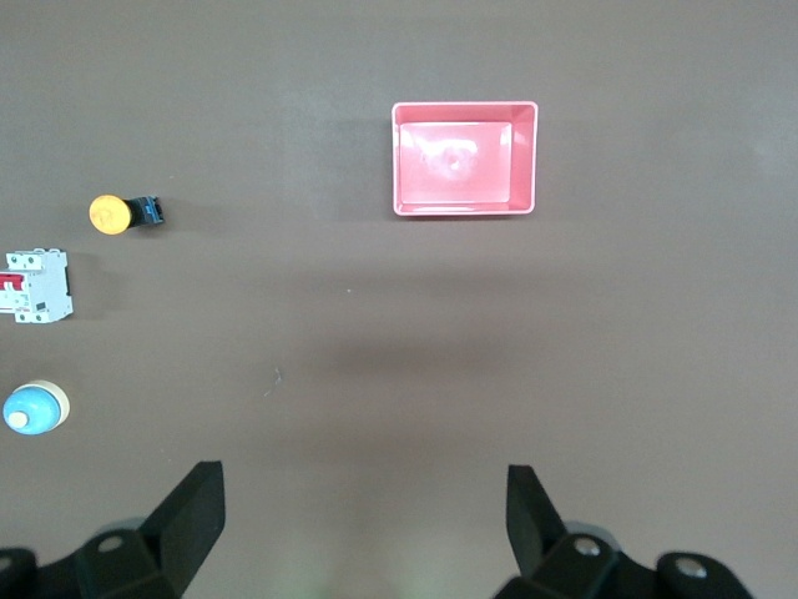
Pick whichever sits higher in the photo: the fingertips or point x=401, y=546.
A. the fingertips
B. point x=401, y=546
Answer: A
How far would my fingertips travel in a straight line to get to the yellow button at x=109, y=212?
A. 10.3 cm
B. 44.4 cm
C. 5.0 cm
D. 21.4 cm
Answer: B
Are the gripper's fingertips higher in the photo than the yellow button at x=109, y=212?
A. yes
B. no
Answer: B
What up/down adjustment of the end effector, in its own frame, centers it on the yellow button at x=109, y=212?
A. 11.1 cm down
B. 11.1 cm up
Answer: B
